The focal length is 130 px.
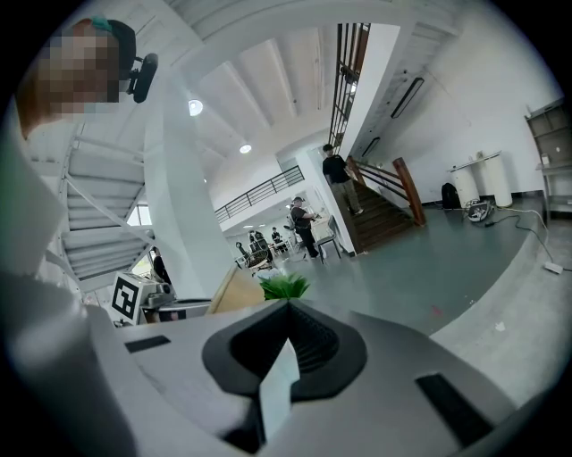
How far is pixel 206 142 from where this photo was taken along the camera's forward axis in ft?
16.310

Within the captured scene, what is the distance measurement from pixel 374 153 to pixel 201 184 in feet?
18.482

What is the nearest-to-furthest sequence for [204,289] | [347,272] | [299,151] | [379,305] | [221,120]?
[204,289]
[379,305]
[347,272]
[221,120]
[299,151]

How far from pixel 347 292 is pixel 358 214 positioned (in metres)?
2.073

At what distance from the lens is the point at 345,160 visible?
416.3 centimetres

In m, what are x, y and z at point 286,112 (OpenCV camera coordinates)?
(-0.104, -5.718, 5.267)

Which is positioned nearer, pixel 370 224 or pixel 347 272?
pixel 347 272

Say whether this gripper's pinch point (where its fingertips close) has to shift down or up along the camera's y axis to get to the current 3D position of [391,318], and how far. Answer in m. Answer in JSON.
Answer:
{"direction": "down", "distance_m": 0.584}

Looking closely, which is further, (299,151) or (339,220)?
(299,151)

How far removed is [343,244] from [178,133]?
8.776ft

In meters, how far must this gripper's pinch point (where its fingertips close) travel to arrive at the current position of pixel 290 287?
0.209

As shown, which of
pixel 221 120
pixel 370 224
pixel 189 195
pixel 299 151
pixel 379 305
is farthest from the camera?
pixel 299 151

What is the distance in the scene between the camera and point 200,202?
23.81 inches

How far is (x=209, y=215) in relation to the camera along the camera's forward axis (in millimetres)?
637

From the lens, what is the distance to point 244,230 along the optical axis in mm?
7111

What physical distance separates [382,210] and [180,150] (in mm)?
3372

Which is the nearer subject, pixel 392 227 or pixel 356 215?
pixel 392 227

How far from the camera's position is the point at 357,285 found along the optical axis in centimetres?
141.4

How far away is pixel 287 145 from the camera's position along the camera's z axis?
5888 millimetres

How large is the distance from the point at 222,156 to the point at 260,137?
219.1 centimetres

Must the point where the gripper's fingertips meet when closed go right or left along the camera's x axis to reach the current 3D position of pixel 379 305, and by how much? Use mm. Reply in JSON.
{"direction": "right", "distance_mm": 784}

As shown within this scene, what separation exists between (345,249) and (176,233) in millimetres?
2695

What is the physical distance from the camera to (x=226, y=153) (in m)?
6.221

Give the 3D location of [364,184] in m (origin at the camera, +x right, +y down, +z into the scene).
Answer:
(2.379, -1.496, 3.812)

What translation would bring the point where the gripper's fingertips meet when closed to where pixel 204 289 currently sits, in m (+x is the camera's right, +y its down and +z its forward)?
(-0.314, 0.168, 0.337)

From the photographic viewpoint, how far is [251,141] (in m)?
6.004

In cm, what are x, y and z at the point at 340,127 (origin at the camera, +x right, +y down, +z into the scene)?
(168.7, -337.9, 356.5)
